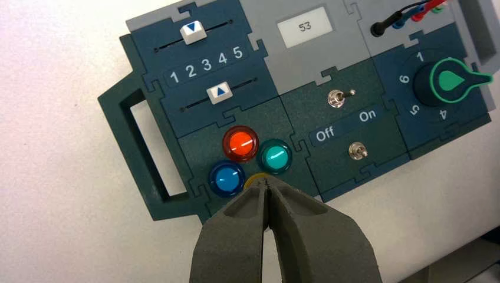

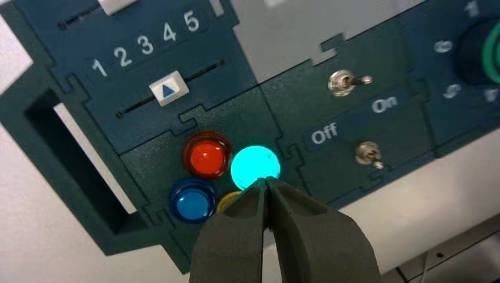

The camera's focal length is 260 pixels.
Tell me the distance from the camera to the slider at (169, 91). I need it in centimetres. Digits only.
14.1
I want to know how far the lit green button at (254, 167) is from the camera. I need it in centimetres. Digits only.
16.8
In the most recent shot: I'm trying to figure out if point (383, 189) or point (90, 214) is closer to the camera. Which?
point (90, 214)
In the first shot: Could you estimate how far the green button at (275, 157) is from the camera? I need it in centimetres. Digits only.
22.5
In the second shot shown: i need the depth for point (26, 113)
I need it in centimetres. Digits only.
14.9
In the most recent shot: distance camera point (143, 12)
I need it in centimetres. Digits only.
14.3
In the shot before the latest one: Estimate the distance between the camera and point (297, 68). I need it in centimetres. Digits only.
23.6
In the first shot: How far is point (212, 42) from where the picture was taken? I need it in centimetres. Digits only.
22.6
